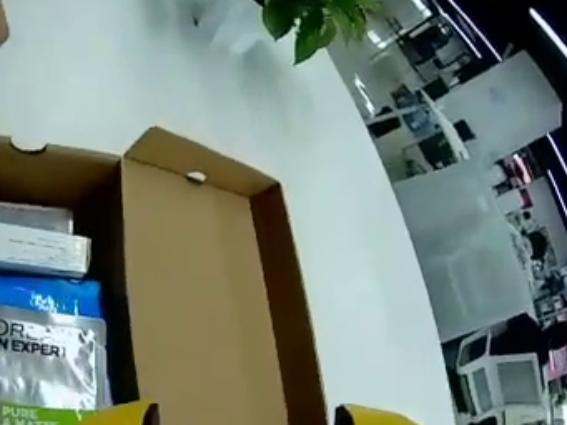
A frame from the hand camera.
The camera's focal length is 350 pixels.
**Question:** the depth at the spot at (423, 52)? In centimeters, please. Answer in JSON.
**Answer:** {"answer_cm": 480.9}

**Question:** How far do you reckon the spot at (444, 50) is from the spot at (348, 390)? In centimeters, please. Answer in JSON.
**Answer:** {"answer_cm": 550.1}

**Question:** Give an estimate of the distance between the spot at (468, 10) and the spot at (426, 405). In centimeters, please. Answer in JSON.
**Answer:** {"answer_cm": 559.0}

**Question:** Can you tell how much farther the camera is from the spot at (468, 10) than from the spot at (426, 405)? In centimeters, please. Answer in JSON.
**Answer:** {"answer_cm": 352.4}

**Question:** What distance separates the spot at (228, 357) from the camera? In centimeters, please. Answer in JSON.
**Answer:** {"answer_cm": 25.9}

